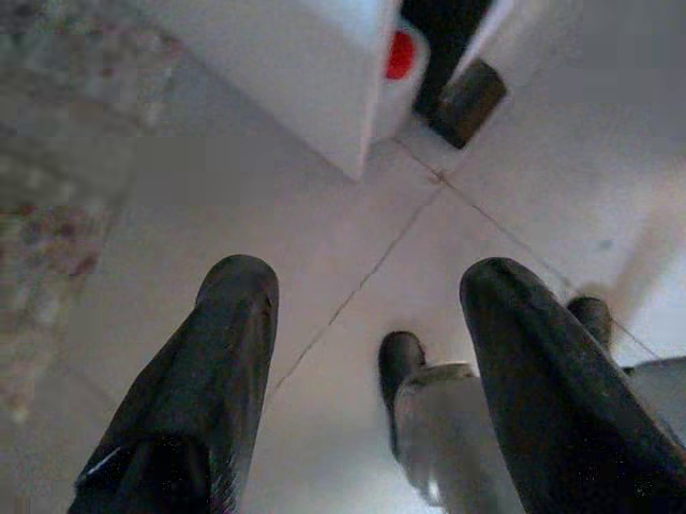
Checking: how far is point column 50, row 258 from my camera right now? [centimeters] In camera coordinates, point column 50, row 258 has a depth of 63.3cm.
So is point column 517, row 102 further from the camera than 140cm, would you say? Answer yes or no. no
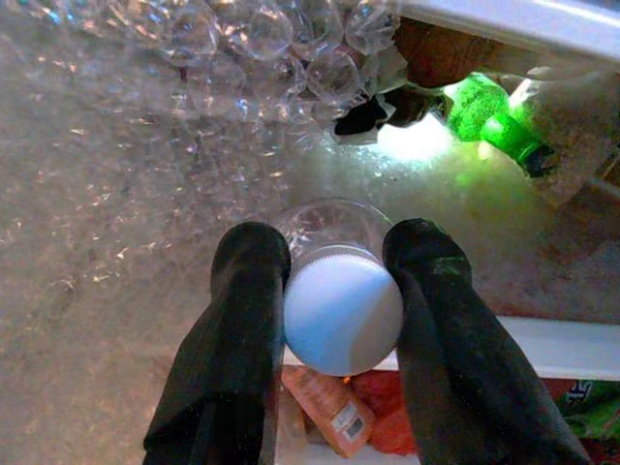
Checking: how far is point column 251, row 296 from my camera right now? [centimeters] In camera coordinates, point column 251, row 296 has a depth of 7.1cm.
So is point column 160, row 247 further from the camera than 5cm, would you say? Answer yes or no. yes
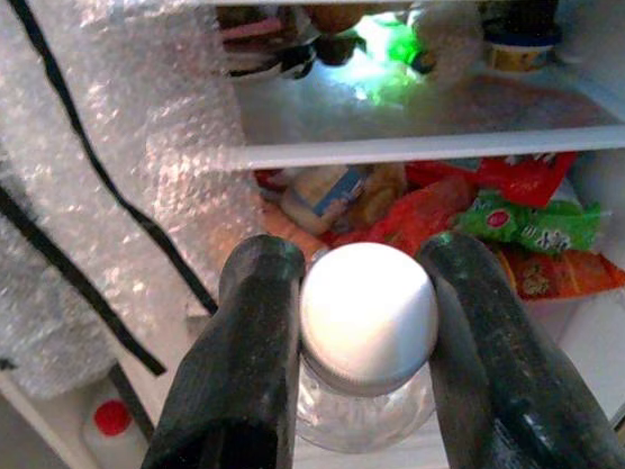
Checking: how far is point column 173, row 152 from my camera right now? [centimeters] In camera coordinates, point column 173, row 152 has a depth of 37.1cm.
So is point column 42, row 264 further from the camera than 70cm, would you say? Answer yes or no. no
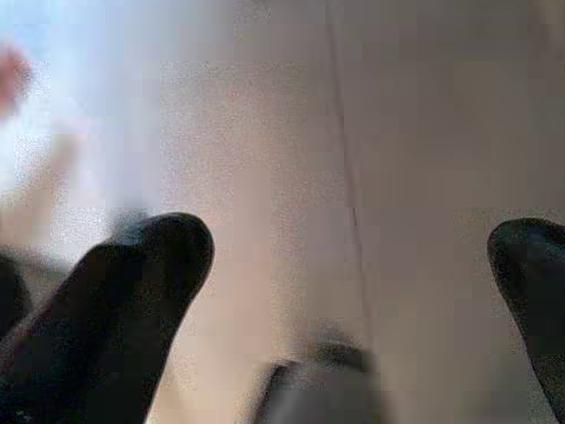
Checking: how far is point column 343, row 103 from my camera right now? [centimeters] In camera coordinates, point column 343, row 103 has a depth of 56.5cm.
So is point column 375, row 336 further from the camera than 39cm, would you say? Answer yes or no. yes
